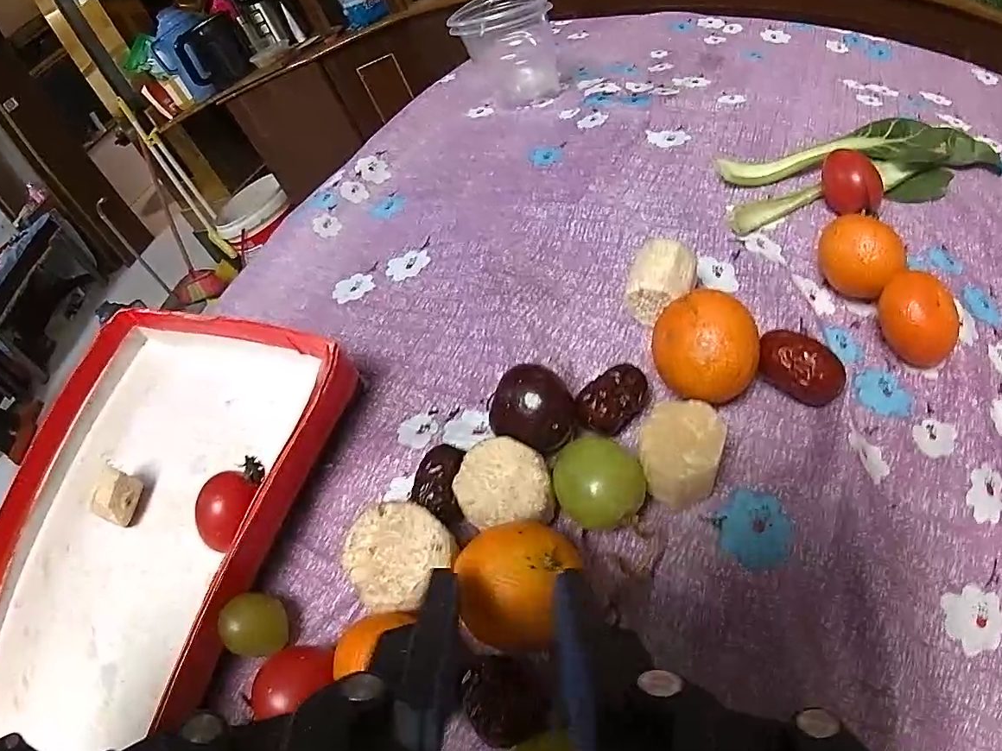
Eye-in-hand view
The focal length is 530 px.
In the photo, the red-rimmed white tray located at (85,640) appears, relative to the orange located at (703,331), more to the left.
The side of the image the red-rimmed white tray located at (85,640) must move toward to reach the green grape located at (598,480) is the right.
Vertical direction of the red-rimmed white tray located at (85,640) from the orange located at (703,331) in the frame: down
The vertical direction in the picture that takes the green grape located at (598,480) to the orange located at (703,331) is up.
